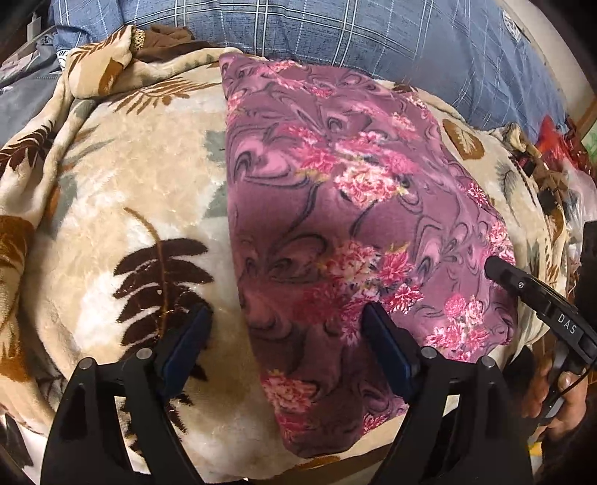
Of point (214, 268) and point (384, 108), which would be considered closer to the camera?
point (214, 268)

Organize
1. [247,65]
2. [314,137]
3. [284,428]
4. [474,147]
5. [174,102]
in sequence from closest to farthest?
[284,428], [314,137], [247,65], [174,102], [474,147]

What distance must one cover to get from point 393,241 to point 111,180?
0.625 feet

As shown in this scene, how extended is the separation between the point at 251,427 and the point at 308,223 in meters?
0.107

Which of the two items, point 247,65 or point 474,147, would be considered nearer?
point 247,65

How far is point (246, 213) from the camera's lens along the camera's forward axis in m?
0.103

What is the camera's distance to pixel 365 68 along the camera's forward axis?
1.007 ft

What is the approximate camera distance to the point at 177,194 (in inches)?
5.44

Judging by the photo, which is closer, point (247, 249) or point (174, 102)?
point (247, 249)

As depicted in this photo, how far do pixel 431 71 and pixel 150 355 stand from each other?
56.3 centimetres

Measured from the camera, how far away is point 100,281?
10.1 centimetres

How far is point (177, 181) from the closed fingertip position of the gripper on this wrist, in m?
0.111

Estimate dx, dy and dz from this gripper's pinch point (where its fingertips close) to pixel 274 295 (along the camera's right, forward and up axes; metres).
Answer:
(-0.006, -0.035, 0.013)

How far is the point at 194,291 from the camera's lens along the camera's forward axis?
0.116 m

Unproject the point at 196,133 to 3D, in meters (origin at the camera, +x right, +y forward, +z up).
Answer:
(-0.078, 0.171, 0.096)

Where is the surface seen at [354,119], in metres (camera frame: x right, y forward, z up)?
(0.044, 0.133, 0.084)

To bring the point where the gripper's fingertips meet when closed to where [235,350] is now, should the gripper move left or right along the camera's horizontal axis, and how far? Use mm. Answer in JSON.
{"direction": "left", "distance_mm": 27}

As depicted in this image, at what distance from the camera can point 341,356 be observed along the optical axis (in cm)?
9.4

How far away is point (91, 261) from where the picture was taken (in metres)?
0.103

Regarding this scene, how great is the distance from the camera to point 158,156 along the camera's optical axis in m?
0.152

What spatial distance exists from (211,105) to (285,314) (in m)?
0.213

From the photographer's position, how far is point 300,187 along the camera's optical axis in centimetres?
10.1

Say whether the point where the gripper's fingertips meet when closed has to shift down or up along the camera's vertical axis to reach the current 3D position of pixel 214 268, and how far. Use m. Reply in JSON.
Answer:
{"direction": "up", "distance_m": 0.022}

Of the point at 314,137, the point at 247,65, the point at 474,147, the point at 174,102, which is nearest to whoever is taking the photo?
the point at 314,137

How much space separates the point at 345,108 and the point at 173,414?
0.708 feet

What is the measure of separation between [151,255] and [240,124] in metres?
0.092

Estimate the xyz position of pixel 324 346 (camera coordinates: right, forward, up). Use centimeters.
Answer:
(1.6, 9.2, -4.4)
